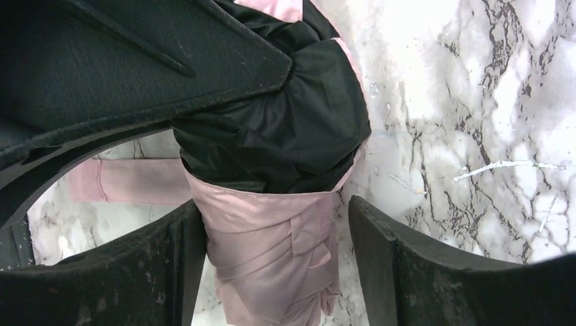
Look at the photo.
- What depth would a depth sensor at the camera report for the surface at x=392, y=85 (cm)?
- 14.0 centimeters
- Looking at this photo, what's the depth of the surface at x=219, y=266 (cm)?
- 12.2 centimeters
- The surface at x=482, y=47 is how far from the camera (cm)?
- 12.8 centimeters
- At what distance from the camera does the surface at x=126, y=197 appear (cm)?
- 19.2 centimeters
